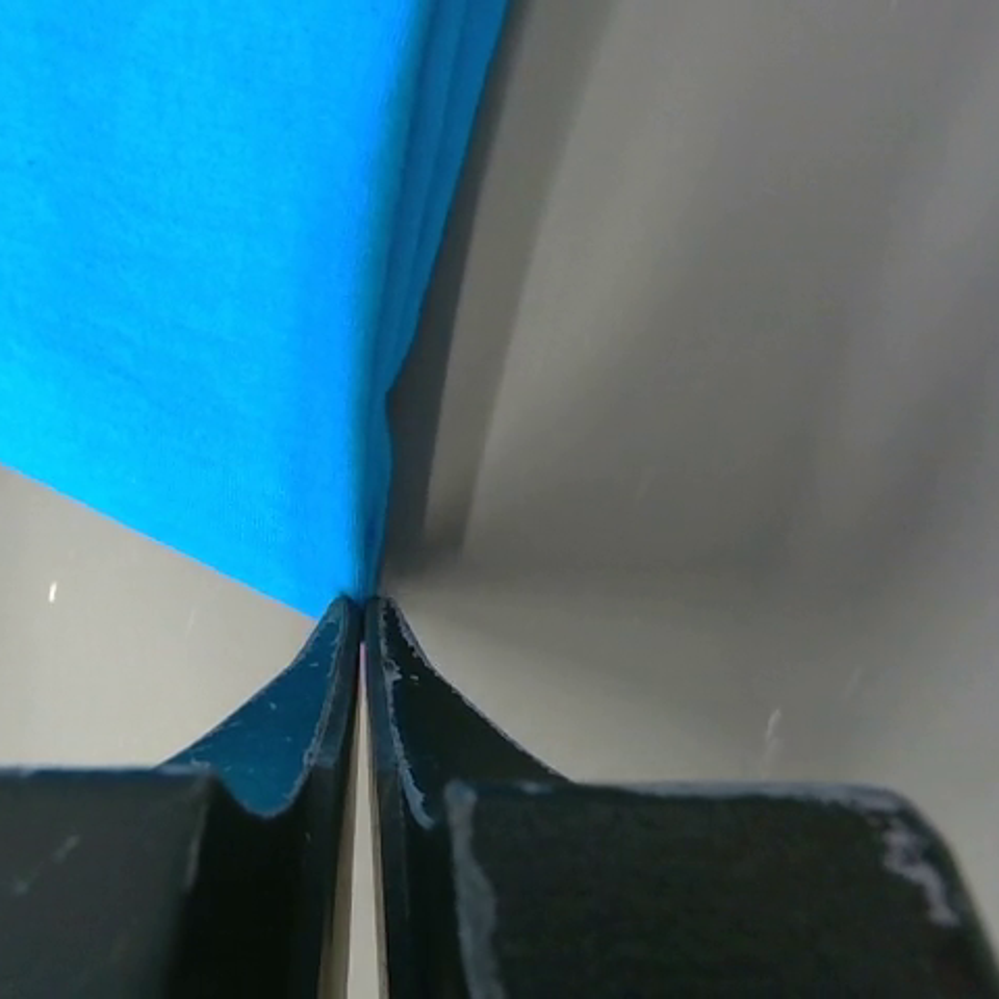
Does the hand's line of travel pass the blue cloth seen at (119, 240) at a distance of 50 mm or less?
no
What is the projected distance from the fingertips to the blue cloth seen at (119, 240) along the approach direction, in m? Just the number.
0.050
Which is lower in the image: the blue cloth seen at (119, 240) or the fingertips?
the fingertips
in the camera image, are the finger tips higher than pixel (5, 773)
yes
